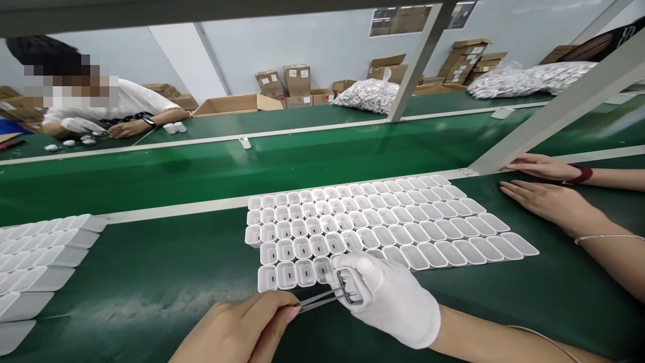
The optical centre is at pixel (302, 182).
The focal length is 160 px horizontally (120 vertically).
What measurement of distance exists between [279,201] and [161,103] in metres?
1.03

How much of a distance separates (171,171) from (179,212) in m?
0.28

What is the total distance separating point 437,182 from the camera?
0.35m

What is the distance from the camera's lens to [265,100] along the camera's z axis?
1190 millimetres

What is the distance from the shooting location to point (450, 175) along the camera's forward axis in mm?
428

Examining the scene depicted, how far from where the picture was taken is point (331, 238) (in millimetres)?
311

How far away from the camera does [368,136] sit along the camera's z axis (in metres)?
0.64

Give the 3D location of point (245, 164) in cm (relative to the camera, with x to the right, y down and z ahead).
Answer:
(-19.4, -8.3, 54.9)

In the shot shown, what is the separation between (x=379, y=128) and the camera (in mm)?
682

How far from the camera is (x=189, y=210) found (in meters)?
0.38

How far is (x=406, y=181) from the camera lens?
0.37 meters

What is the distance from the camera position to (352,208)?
0.36 m

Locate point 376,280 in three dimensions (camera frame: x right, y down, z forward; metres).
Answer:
(0.073, 0.128, 0.158)

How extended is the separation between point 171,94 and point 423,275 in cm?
409.2

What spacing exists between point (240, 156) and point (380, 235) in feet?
1.79

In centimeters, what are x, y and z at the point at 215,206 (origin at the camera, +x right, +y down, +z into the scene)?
(-20.3, 7.5, 37.3)
